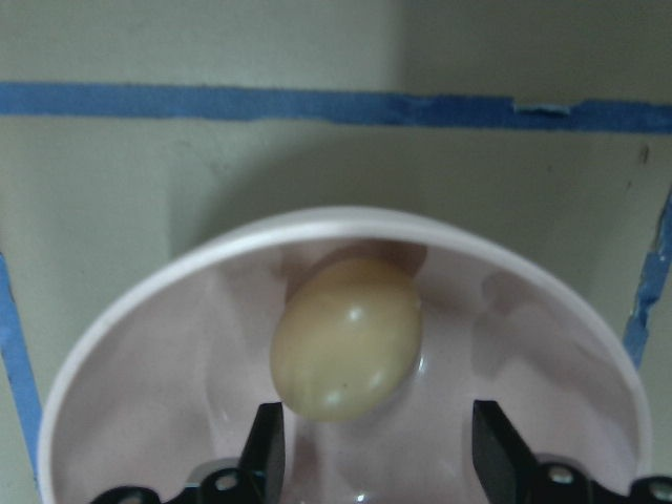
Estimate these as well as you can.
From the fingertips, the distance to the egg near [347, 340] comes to 1.5 inches.
